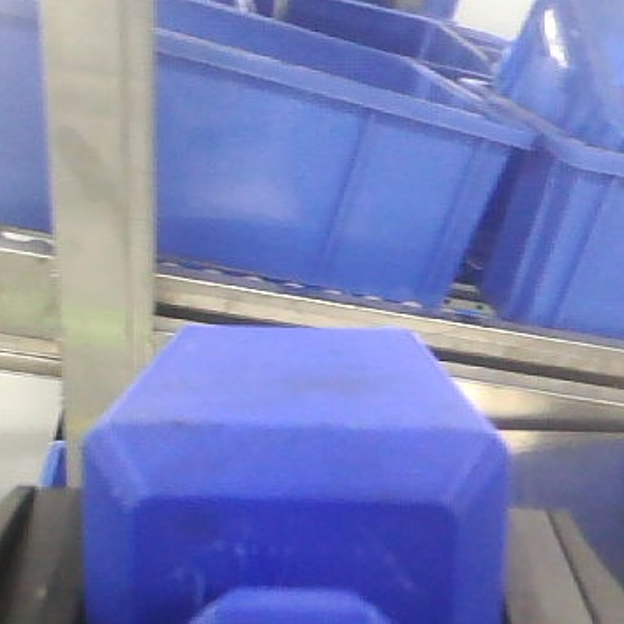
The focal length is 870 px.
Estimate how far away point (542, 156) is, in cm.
70.5
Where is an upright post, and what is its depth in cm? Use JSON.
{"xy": [103, 201], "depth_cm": 56.2}
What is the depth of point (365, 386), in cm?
10.0
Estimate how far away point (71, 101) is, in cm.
53.1
